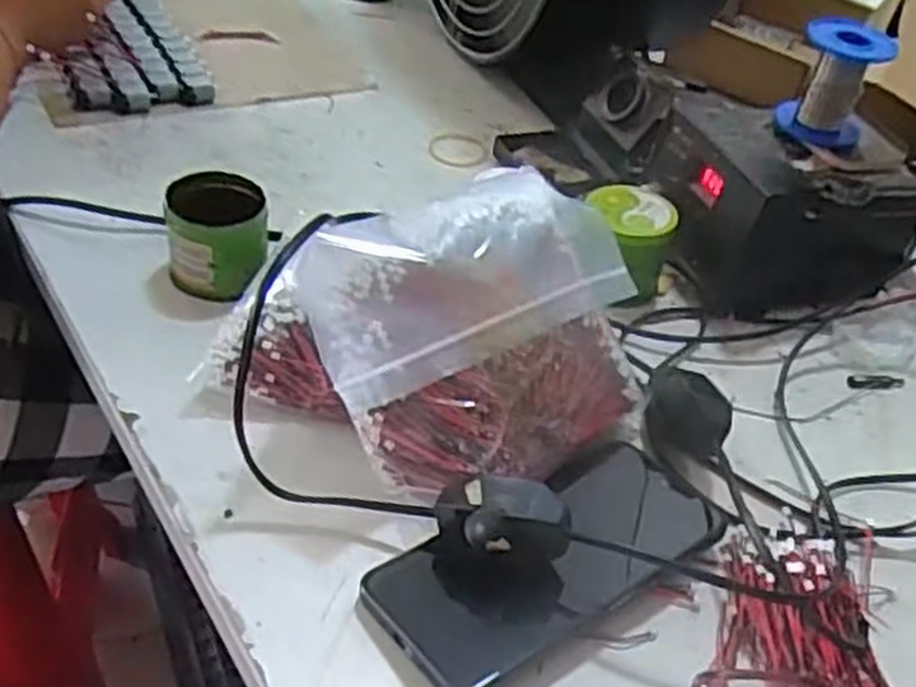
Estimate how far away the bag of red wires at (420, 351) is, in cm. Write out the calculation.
Edge pixels: (248, 390), (637, 390)
Actual size: about 19.8 cm
Apparent size = 637 - 248 = 389 px
Focal length: about 930 px
Distance = focal length * actual size / apparent size = 930 * 19.8 / 389 = 47.3 cm
